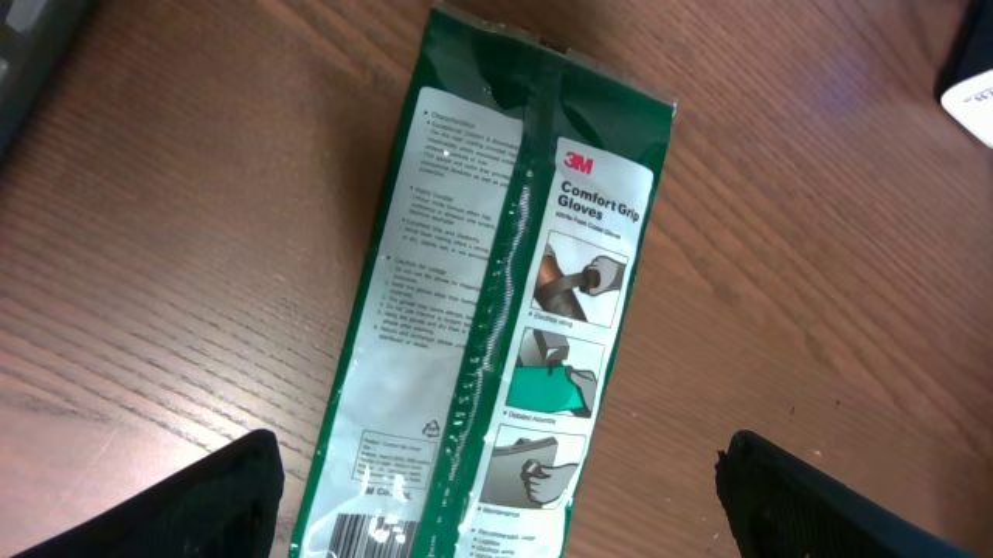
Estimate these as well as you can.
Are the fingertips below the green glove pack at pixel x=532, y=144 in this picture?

yes

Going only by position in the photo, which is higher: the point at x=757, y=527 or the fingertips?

the fingertips

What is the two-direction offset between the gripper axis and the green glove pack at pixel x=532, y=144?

right 1.6 centimetres; up 2.4 centimetres

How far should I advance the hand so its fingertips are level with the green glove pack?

about 17.5 centimetres

